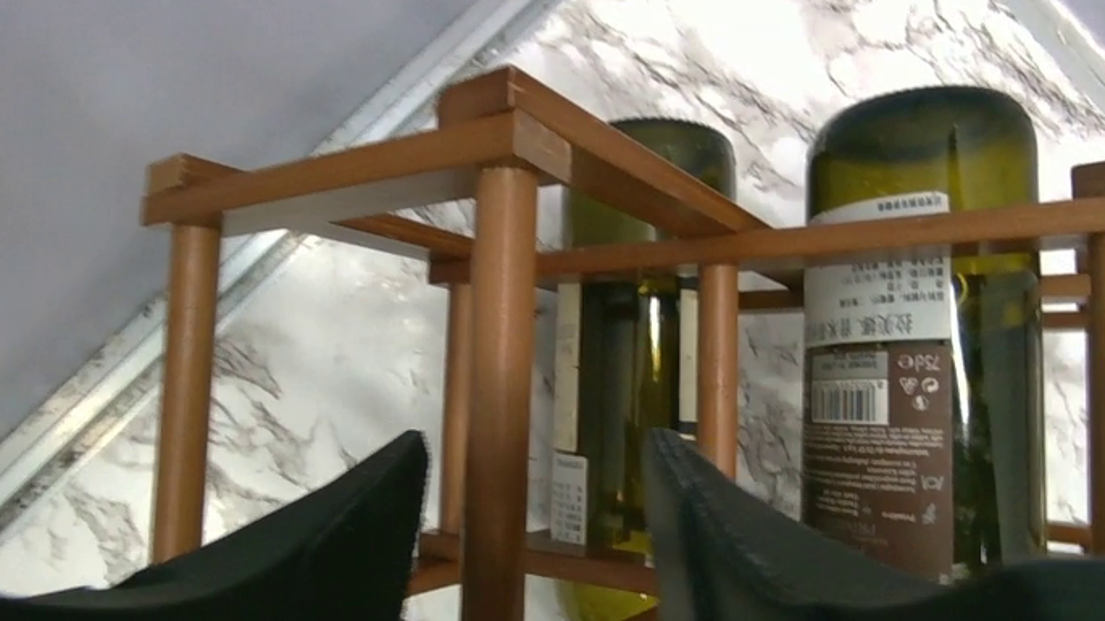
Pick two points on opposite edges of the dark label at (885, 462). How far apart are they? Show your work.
Real span ≈ 4.4 cm
Edge pixels: (804, 462), (950, 462)
Apparent span = 950 - 804 = 146 px
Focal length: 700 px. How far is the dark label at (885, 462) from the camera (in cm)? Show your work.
Depth = focal length · real span / apparent span = 700 · 4.4 / 146 = 21.1 cm
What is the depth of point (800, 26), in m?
0.41
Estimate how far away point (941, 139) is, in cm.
20.9
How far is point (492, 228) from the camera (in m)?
0.13
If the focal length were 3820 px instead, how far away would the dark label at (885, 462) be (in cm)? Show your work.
Depth = focal length · real span / apparent span = 3820 · 4.4 / 146 = 115.1 cm
